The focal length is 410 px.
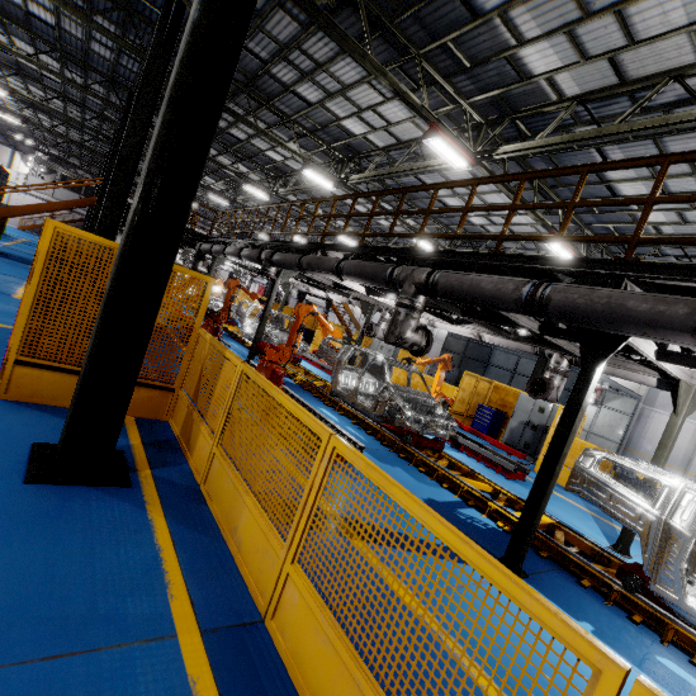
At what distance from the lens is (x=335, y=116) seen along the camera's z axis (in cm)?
1489

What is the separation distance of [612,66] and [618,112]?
1.54 m

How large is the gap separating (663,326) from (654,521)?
2642 millimetres

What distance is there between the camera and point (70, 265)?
5.43m

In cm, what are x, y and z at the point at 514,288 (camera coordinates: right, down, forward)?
(226, -79, 542)

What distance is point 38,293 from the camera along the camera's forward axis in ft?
16.8

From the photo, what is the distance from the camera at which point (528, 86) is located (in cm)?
993

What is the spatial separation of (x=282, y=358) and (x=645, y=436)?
2641cm

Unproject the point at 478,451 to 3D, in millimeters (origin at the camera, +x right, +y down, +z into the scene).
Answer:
(3613, 2880, 10862)

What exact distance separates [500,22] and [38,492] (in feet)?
36.1

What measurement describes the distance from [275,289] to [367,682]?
39.7 ft

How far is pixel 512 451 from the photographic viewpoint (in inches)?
433

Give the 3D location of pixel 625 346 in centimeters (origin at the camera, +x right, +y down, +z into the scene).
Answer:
(456, -1, 644)

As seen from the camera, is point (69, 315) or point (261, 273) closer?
point (69, 315)

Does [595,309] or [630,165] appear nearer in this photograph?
[595,309]

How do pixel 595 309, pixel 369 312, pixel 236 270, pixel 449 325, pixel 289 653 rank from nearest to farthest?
pixel 289 653 < pixel 595 309 < pixel 449 325 < pixel 369 312 < pixel 236 270

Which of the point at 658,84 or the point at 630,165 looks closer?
the point at 630,165

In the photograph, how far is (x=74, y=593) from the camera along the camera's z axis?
2.68 metres

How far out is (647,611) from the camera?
192 inches

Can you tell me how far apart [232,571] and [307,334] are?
25570mm

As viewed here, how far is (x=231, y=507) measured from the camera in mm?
3883

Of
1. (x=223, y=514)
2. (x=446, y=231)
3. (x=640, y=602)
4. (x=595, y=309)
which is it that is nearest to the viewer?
(x=223, y=514)

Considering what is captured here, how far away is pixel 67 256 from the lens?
17.7ft
